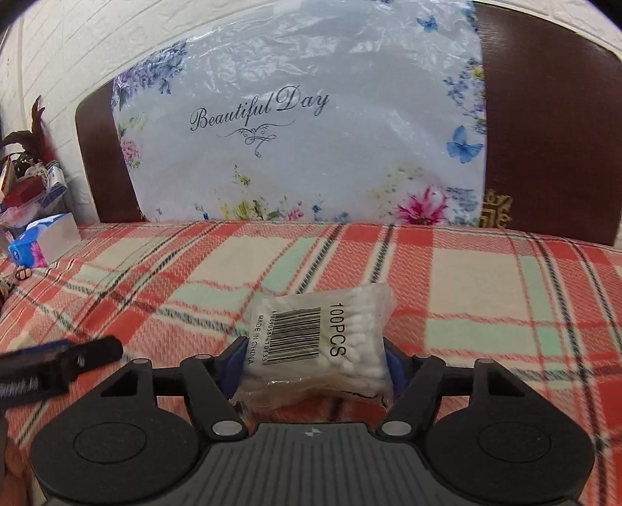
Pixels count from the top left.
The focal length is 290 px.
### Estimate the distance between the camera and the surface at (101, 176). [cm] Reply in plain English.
The range from the camera to the surface at (101, 176) is 38 cm.

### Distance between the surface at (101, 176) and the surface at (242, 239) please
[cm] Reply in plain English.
Straight-line distance, the surface at (101, 176) to the surface at (242, 239): 35 cm.

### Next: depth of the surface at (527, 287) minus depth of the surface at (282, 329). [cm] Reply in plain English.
Relative to the surface at (282, 329), the surface at (527, 287) is further back by 4 cm.

